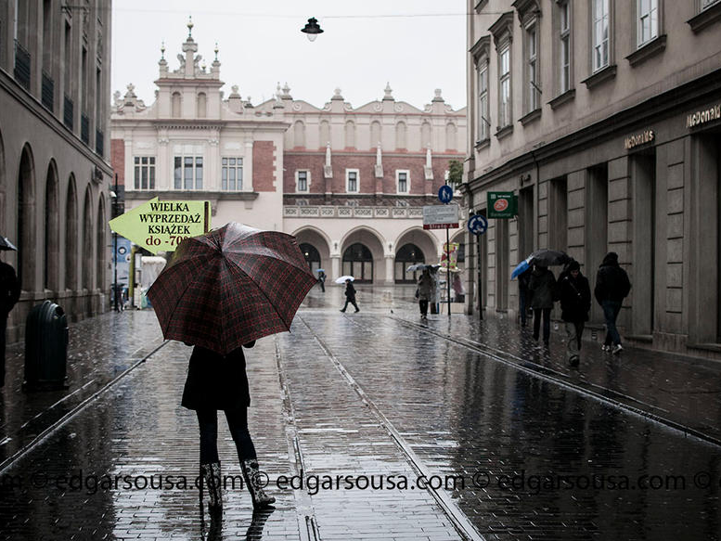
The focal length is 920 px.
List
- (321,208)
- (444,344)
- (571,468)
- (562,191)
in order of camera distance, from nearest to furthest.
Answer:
(571,468) → (444,344) → (562,191) → (321,208)

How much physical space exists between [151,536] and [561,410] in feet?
18.5

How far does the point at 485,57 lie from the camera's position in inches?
1142

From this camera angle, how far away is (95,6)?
28811mm

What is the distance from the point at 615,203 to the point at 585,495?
1272 centimetres

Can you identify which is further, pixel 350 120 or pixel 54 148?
pixel 350 120

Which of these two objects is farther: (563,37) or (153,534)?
(563,37)

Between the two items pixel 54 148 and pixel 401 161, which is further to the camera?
pixel 401 161

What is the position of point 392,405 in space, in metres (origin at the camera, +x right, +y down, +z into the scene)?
(0.36, 1.50, 10.16)

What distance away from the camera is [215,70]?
224 feet

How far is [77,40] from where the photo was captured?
25857 millimetres

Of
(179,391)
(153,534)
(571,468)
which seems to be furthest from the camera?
(179,391)

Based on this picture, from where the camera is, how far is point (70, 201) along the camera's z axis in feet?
85.0

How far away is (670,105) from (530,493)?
11.1 metres

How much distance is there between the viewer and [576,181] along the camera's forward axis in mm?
20358

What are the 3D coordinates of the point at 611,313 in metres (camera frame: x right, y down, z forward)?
(4.45, 0.76, 16.17)

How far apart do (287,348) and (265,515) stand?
12.1m

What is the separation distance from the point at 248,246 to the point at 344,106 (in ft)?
245

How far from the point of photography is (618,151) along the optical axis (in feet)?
59.2

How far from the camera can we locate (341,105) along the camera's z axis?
259ft

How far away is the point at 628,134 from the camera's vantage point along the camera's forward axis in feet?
57.6

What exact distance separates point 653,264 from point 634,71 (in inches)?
146

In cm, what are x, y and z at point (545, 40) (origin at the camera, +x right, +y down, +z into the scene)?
(457, -569, 2262)
